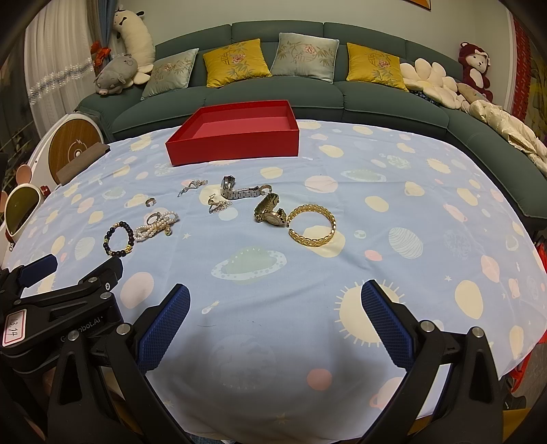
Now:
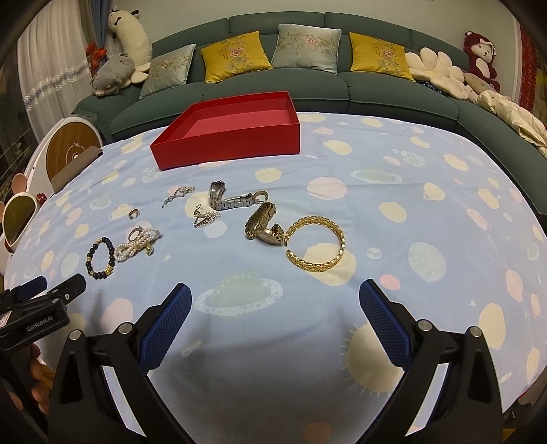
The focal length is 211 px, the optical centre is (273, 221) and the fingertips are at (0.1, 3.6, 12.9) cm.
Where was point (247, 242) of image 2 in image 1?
[256, 224]
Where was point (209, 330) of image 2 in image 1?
[225, 292]
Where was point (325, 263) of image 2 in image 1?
[320, 239]
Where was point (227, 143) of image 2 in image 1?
[233, 145]
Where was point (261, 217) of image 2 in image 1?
[267, 204]
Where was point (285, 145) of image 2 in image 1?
[285, 148]
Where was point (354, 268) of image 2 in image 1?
[343, 244]
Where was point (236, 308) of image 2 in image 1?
[248, 274]
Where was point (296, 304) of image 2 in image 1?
[298, 270]
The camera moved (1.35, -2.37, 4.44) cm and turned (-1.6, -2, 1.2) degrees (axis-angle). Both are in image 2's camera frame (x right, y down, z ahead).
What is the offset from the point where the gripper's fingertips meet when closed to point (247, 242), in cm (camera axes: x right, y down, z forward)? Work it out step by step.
In image 1: (256, 224)
Lens distortion: small
Without the rotation = (256, 224) rotated by (1.6, 2, -1.2) degrees = (263, 218)
Disparity in y = 218 - 242 = -24 px
Pixels from centre = 218 - 221 = -3 px
Depth = (focal length · move down - pixels from centre · move ahead) / disparity = (211 · (-2.37) - (-3) · 4.44) / (-24) = (-500.07 - (-13.32)) / (-24) = -486.75 / (-24) = 20.3 cm
Right of the camera = (x - centre x) · depth / focal length = (247 - 273) · 20.3 / 211 = -2.5 cm
Down from the camera = (y - centre y) · depth / focal length = (242 - 221) · 20.3 / 211 = 2.0 cm
Offset = (right, down, depth) - fingertips = (-2.5, 2.0, 20.3) - (0.1, 3.6, 12.9) = (-2.6, -1.6, 7.4) cm
Between the fingers? no
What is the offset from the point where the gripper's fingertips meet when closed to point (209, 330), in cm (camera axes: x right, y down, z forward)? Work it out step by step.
In image 1: (225, 292)
Lens distortion: too large to triangulate
Depth by eye ≈ 14.3 cm
Right of the camera ≈ -5.0 cm
Down from the camera ≈ 8.5 cm
Offset = (right, down, depth) - fingertips = (-5.0, 8.5, 14.3) - (0.1, 3.6, 12.9) = (-5.1, 4.9, 1.4) cm
Between the fingers? no
